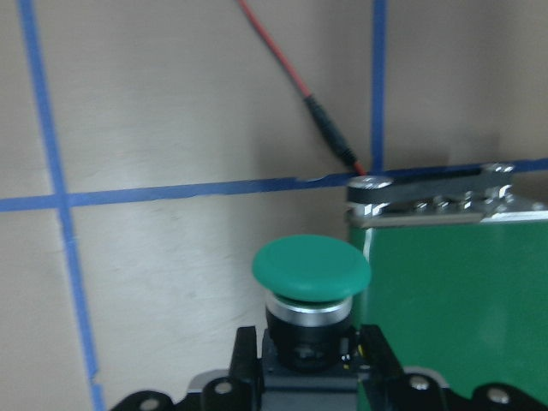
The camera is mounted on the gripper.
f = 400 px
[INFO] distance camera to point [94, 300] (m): 0.32
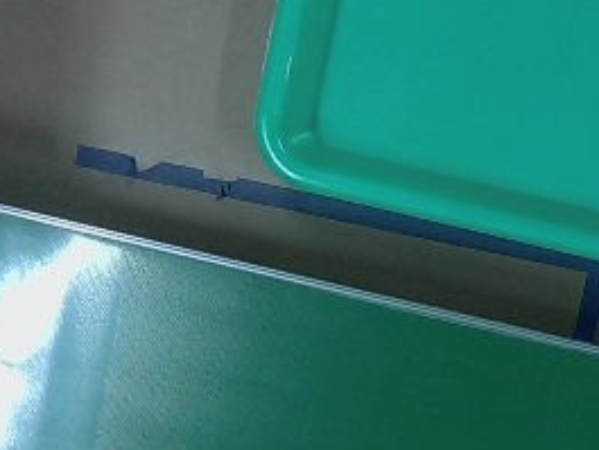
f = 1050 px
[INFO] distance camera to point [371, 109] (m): 0.49
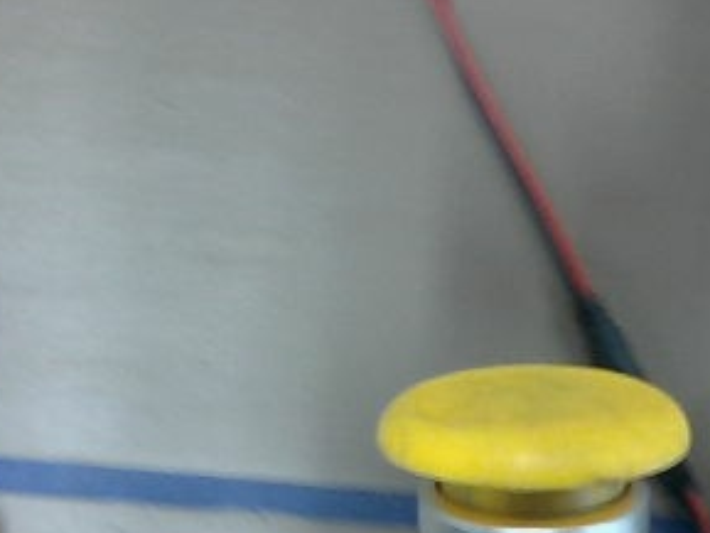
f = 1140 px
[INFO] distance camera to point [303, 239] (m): 0.30
